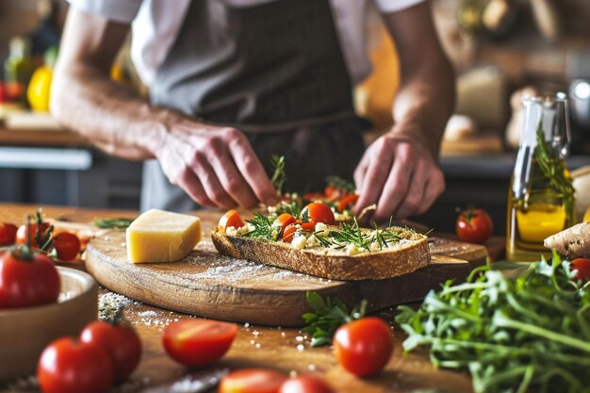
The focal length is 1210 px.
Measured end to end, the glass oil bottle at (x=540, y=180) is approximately 158 mm.
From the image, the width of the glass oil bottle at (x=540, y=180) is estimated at 57 mm.
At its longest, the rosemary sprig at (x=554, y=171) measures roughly 99 mm.
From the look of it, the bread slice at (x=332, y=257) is 1027 mm from the camera.
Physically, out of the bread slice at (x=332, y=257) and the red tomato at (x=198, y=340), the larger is the bread slice.
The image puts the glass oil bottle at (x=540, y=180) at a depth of 1171 mm.
